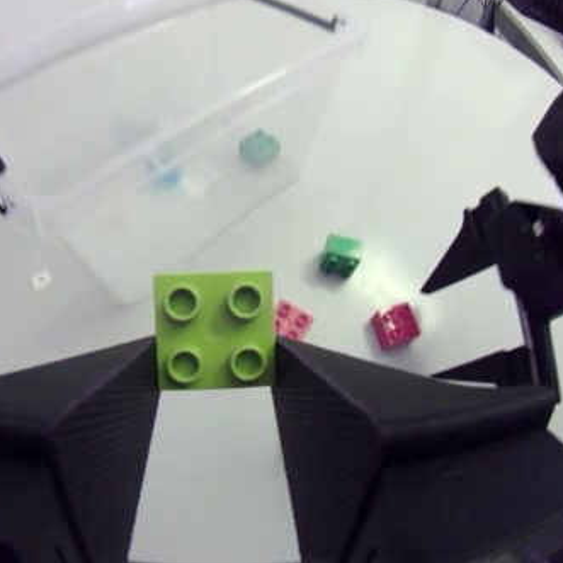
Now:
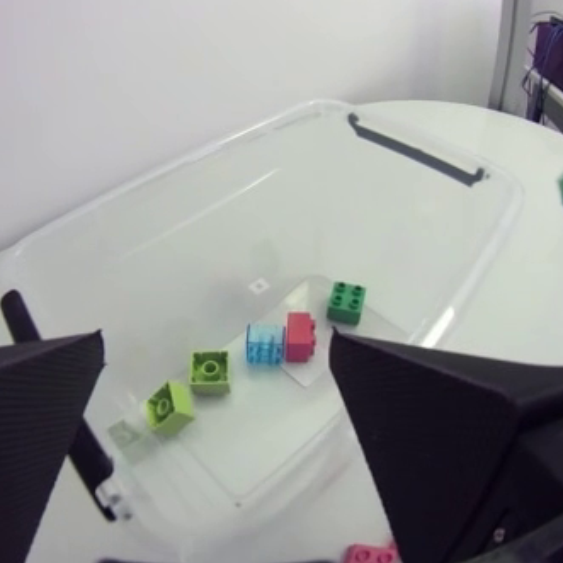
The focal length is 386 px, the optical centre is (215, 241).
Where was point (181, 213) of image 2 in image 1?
[90, 50]
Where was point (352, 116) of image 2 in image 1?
out of view
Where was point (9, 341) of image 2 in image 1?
out of view
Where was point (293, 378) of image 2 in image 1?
[185, 190]
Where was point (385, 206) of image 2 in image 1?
[266, 52]
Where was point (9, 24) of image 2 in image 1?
out of view
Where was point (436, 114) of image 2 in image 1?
[366, 2]
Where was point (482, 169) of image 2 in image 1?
[337, 17]
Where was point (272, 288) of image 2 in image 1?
[175, 121]
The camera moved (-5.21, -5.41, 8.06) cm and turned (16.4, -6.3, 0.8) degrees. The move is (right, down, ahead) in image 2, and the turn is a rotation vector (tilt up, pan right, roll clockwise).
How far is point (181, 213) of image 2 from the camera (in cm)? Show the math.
In image 1: (90, 50)
Lens distortion: too large to triangulate
Depth ≈ 25.6 cm
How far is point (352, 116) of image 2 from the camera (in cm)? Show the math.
In image 1: out of view, so can't triangulate
Depth ≈ 28.7 cm
